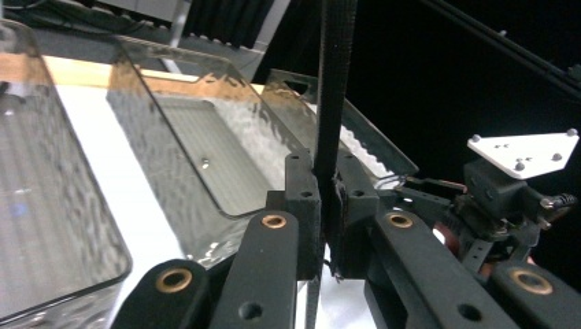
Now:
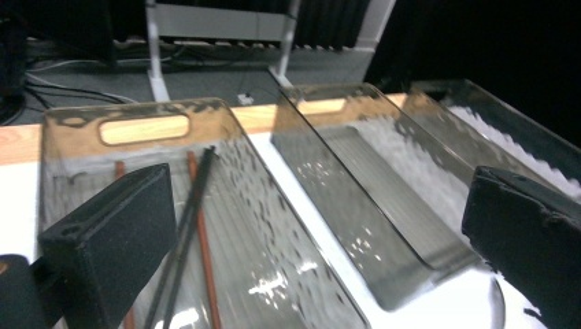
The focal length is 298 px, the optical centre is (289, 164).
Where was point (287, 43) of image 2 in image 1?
[178, 25]
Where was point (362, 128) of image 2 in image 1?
[218, 103]
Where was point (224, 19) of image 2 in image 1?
out of view
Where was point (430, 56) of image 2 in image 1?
[314, 67]
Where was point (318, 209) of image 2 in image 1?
[144, 169]
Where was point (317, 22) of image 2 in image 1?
[215, 14]
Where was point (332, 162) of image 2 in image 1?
[156, 115]
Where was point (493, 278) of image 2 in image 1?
hidden
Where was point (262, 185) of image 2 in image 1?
[56, 125]
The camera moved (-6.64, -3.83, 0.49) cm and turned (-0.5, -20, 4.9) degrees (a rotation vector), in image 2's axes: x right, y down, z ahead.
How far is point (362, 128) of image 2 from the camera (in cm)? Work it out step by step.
Same point in image 1: (218, 103)
Lens distortion: small
With the camera's turn undone = (218, 103) rotated by (0.5, 20, -4.9) degrees = (318, 103)
Shift in x = 318 - 362 = -44 px
Pixels from centre = 318 - 289 = 29 px
Depth = (focal length × move right - pixels from centre × move ahead) / shift = (298 × (-6.64) - 29 × 0.49) / (-44) = (-1978.72 - 14.21) / (-44) = -1992.93 / (-44) = 45.3 cm
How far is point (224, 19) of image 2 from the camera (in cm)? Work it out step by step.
Same point in image 1: out of view, so can't triangulate
Depth ≈ 152.3 cm
